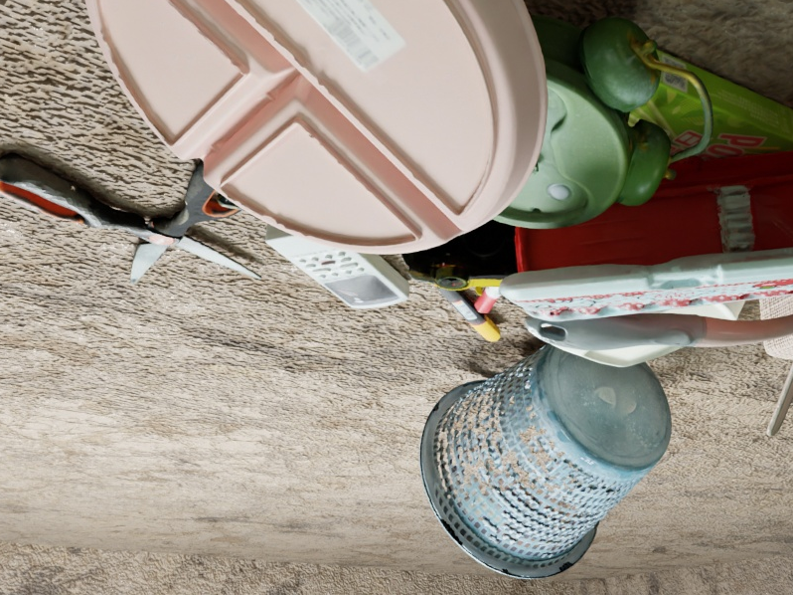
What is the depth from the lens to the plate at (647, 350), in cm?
73.1
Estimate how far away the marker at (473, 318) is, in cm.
84.2
